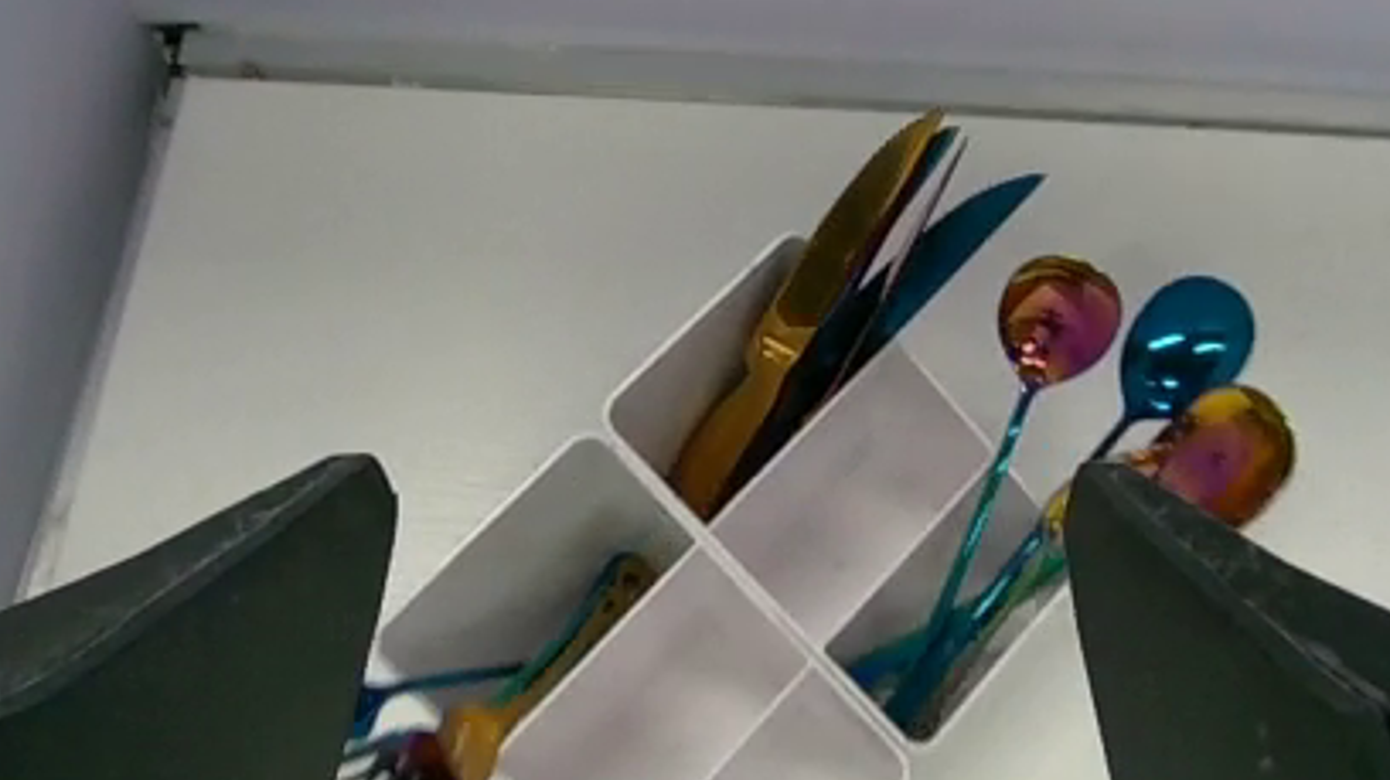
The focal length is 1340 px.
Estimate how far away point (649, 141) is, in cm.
60.8
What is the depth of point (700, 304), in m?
0.573
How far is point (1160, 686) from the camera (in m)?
0.116
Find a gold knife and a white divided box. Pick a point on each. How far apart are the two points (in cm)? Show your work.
Gold knife: pixel (863, 212), depth ≈ 41.3 cm
White divided box: pixel (710, 764), depth ≈ 49.3 cm
Offset across the image ≈ 20.4 cm
Depth offset = 49.3 − 41.3 = 8.0 cm
Total distance = √(offset across the image² + depth offset²) = √(20.4² + 8.0²) = 21.9 cm
